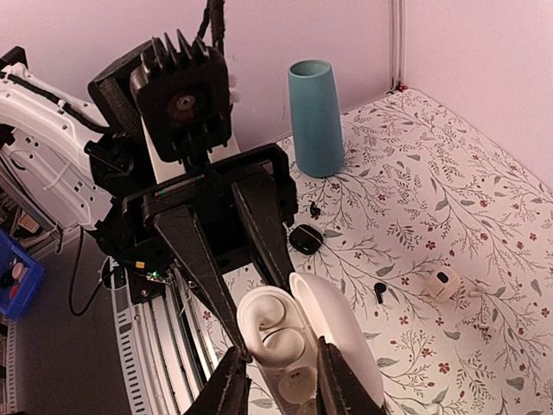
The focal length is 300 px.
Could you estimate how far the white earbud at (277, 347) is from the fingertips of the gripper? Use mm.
4 millimeters.

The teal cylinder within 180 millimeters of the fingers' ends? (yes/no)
No.

